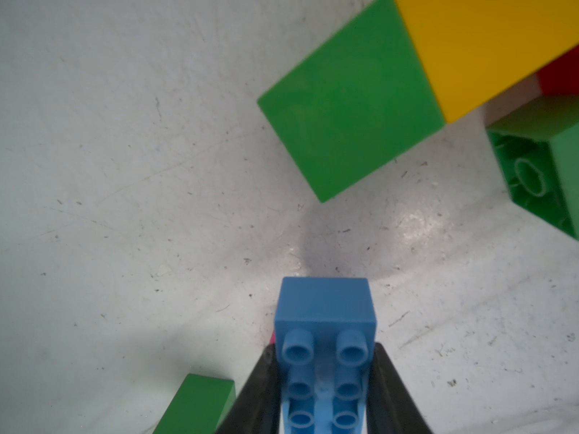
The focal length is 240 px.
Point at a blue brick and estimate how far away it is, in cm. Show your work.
Pixel: (326, 315)
Endpoints: (277, 355), (372, 355)
Apparent size = 372 - 277 = 95 px
Actual size ~ 2.8 cm
Depth = focal length * actual size / apparent size = 240 * 2.8 / 95 = 7.1 cm
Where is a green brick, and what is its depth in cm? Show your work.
Pixel: (352, 107)
Endpoints: (284, 144), (417, 58)
Apparent size = sqrt((417 - 284)**2 + (144 - 58)**2) = 158 px
Actual size ~ 3.8 cm
Depth = focal length * actual size / apparent size = 240 * 3.8 / 158 = 5.8 cm
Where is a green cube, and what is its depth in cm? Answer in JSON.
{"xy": [198, 409], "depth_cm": 14.3}
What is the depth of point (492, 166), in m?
0.094
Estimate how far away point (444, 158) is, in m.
0.095
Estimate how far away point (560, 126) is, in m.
0.062
